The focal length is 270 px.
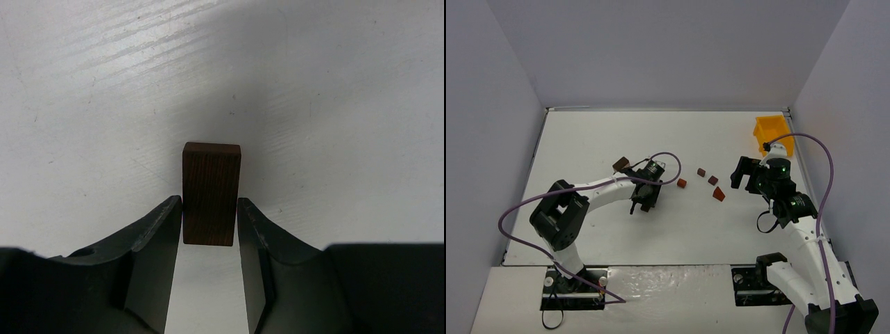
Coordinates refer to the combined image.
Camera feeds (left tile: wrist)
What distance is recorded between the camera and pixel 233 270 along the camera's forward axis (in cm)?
18.7

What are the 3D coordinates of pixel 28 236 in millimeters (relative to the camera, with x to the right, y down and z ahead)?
(-125, 43, 176)

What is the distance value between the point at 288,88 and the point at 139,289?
110 millimetres

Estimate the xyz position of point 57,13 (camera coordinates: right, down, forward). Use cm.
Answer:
(-7.3, -7.1, 12.0)

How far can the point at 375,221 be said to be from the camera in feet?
0.550

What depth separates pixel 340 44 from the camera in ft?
0.408

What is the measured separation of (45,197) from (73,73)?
0.079 m

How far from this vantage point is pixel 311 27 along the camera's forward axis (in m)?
0.122

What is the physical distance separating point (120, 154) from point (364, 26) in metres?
0.136

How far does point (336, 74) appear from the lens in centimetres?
13.0

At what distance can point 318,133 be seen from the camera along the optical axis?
0.471 feet

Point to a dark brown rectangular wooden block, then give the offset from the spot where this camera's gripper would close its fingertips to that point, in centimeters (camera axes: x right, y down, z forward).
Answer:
(211, 191), offset (0.2, -0.6, -0.9)

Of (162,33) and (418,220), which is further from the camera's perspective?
(418,220)

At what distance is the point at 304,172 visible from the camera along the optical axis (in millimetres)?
154

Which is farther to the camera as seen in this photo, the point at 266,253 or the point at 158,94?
the point at 158,94

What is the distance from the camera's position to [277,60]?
128 mm

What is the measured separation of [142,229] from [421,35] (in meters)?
0.148

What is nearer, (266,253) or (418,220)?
(266,253)
